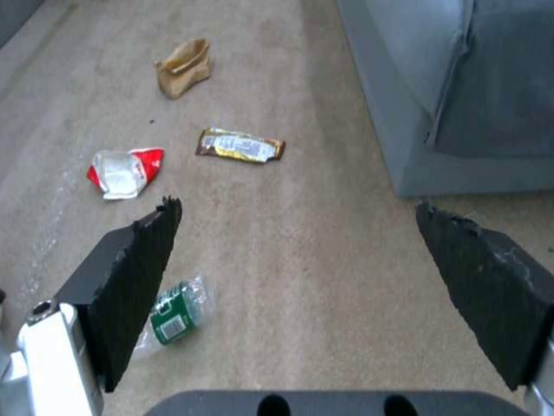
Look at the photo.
What does the brown paper bag measure lengthwise?
0.164 meters.
Looking at this photo, what's the depth of the bottle?
0.411 meters.
Where along the depth axis is the brown paper bag, counting from the camera?
0.801 meters.
